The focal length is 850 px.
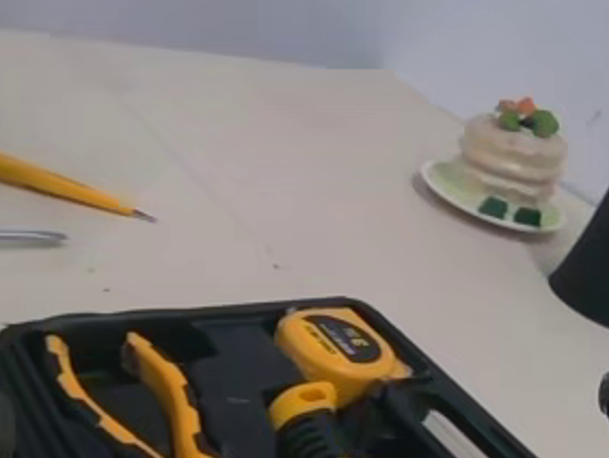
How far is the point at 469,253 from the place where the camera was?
23.27 inches

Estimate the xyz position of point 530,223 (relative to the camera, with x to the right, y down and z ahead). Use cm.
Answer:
(16.7, -0.2, 64.3)

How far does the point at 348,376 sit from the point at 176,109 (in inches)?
15.34

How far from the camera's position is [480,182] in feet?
2.127

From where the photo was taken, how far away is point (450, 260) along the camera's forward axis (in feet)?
1.869

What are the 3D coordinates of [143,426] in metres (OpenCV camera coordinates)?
(-0.057, 0.070, 0.293)

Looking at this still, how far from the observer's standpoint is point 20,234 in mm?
428

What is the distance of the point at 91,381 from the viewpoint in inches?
12.75

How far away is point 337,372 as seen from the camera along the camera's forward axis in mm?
347

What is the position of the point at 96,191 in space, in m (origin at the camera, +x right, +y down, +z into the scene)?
(-0.121, -0.021, 0.490)

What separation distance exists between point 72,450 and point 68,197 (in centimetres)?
24.8

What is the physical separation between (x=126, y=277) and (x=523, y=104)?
0.372 m

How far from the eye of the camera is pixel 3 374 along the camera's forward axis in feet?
0.955

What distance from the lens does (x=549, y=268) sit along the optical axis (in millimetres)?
608

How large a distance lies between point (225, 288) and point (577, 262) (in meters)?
0.248

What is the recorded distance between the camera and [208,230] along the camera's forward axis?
1.660ft

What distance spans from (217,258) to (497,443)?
20.0cm

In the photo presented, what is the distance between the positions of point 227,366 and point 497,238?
1.131ft
